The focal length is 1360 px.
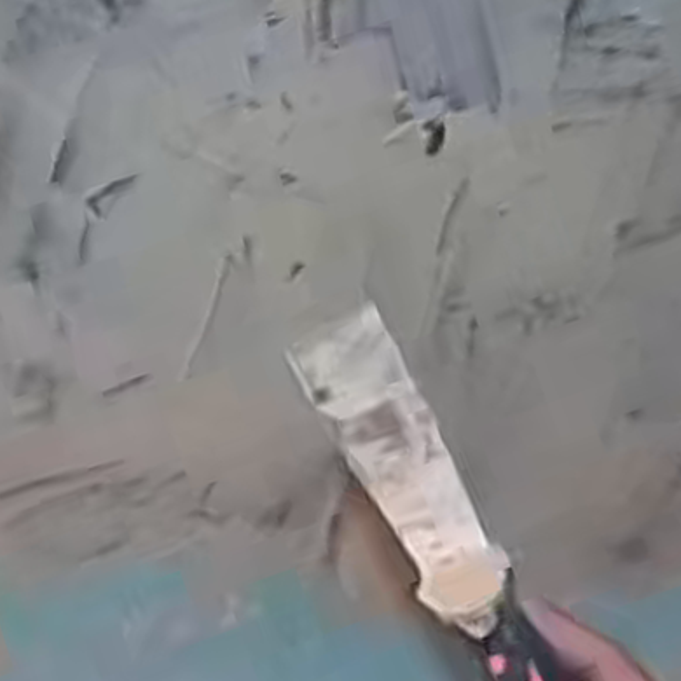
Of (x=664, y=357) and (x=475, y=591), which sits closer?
(x=475, y=591)

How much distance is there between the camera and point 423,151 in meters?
0.509

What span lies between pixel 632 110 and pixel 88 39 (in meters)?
0.202

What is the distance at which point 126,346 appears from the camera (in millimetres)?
540

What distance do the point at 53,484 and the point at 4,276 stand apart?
111 mm

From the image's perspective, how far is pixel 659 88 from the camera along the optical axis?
506mm

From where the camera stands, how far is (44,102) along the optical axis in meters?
0.469

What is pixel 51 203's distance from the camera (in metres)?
0.494

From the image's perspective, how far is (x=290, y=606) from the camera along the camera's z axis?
0.656m

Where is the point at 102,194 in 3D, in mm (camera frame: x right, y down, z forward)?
(-87, -53, 495)

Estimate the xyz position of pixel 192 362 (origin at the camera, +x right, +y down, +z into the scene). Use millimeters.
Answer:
(-60, 9, 549)

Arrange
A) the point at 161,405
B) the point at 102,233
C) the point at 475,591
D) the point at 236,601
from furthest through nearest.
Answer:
the point at 236,601 > the point at 161,405 > the point at 102,233 > the point at 475,591

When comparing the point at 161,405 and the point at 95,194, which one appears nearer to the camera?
the point at 95,194

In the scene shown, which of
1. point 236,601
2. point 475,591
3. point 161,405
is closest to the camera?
point 475,591

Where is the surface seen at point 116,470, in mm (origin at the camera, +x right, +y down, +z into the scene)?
(-96, 55, 581)

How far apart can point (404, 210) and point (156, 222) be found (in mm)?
95

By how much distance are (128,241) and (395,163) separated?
105mm

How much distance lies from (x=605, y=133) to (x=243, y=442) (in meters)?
0.198

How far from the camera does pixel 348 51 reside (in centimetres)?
47.7

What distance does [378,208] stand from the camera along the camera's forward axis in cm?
52.1

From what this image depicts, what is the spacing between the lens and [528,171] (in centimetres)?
52.1

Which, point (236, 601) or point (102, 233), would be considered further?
point (236, 601)

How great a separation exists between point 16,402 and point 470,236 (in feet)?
0.635
